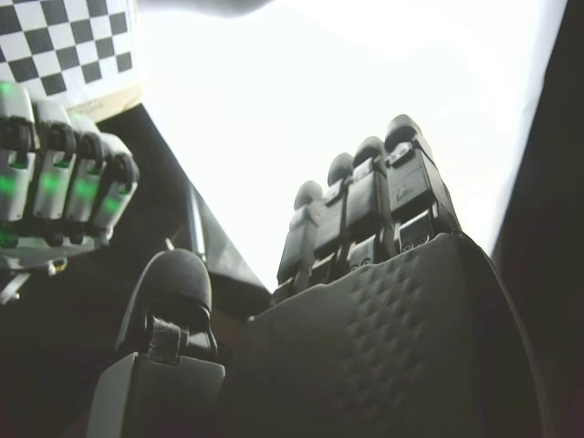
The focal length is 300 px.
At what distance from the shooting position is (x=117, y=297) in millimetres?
860
